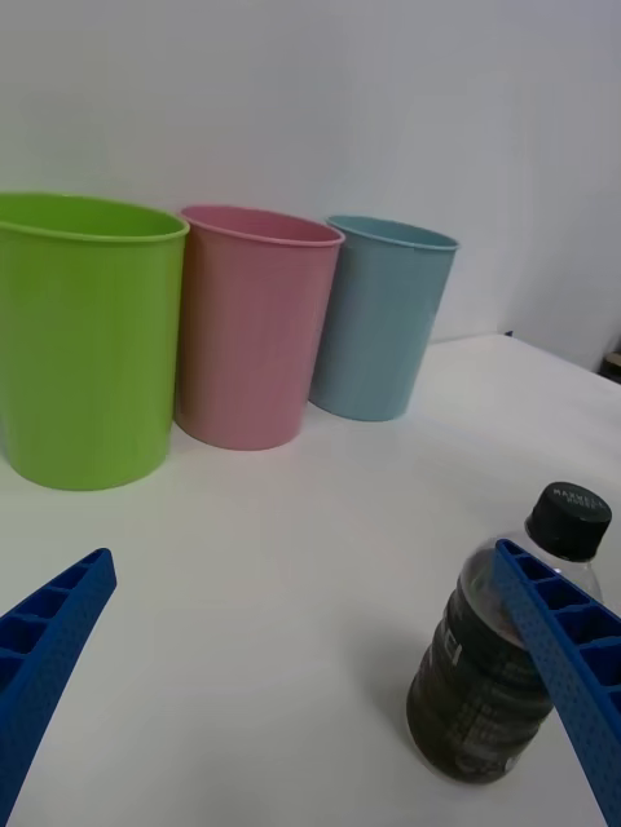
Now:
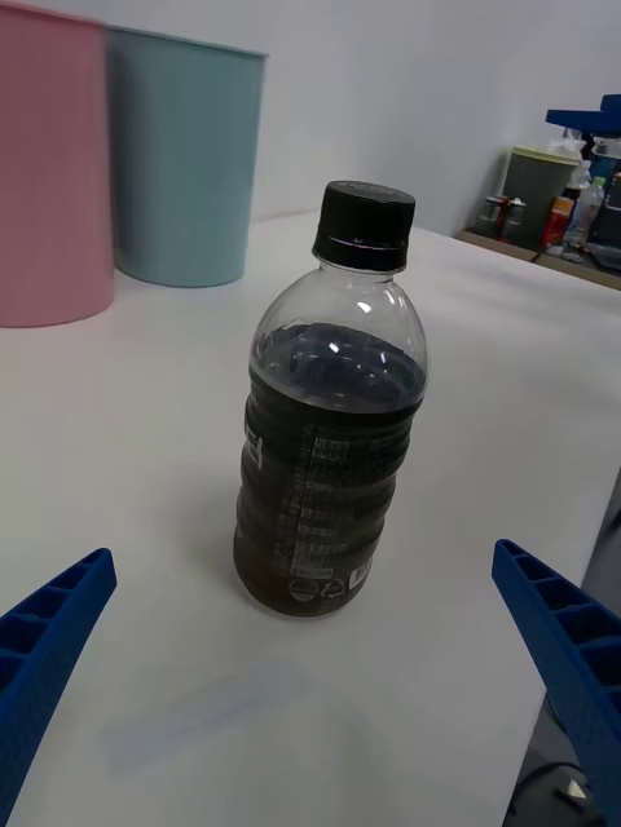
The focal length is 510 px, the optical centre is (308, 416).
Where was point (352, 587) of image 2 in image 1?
[507, 769]
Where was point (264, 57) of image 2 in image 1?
[456, 249]
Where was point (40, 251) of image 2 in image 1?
[265, 397]
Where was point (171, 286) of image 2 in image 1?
[349, 417]
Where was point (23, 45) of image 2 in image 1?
[293, 267]
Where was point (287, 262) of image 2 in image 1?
[448, 399]
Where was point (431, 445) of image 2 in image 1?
hidden
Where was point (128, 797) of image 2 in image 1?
out of view
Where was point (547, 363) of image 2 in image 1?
out of view
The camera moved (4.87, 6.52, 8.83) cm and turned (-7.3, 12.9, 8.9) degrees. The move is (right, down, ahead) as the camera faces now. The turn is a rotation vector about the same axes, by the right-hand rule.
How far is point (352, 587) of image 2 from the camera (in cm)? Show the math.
Match in image 1: (507, 769)
Lens distortion: small
Corrected for the turn = (507, 769) rotated by (7.3, -12.9, -8.9) degrees = (415, 640)
Shift in x = 415 - 352 = 63 px
Pixels from centre = 415 - 308 = 107 px
Depth = (focal length * move right - pixels from centre * move ahead) / shift = (510 * 4.87 - 107 * 8.83) / 63 = (2483.7 - 944.81) / 63 = 1538.89 / 63 = 24.4 cm
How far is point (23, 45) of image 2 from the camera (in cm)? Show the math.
Match in image 1: (293, 267)
Lens distortion: small
Corrected for the turn = (293, 267) rotated by (7.3, -12.9, -8.9) degrees = (141, 200)
Shift in y = 200 - 45 = 155 px
Pixels from centre = 200 - 416 = -216 px
Depth = (focal length * move down - pixels from centre * move ahead) / shift = (510 * 6.52 - (-216) * 8.83) / 155 = (3325.2 - (-1907.28)) / 155 = 5232.48 / 155 = 33.8 cm
